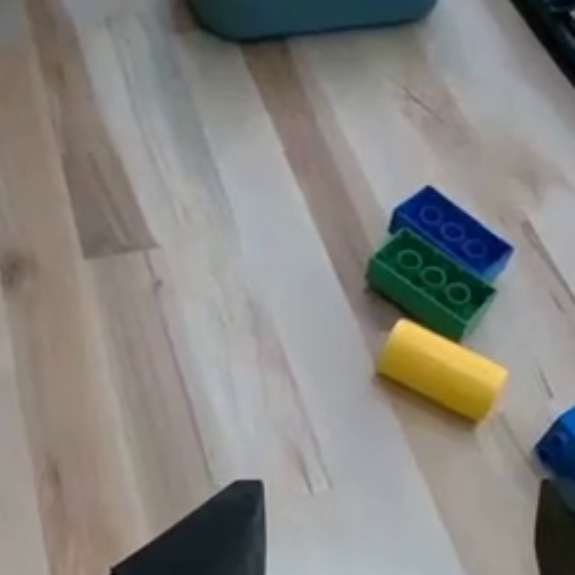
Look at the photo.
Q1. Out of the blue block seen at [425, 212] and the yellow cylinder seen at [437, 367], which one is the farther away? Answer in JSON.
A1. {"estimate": "blue block"}

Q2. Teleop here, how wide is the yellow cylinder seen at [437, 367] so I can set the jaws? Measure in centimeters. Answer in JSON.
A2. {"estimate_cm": 3.0}

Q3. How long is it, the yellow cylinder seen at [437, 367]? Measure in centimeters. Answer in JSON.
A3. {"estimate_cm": 5.9}

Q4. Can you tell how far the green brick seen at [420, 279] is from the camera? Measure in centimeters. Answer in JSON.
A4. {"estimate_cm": 40.5}

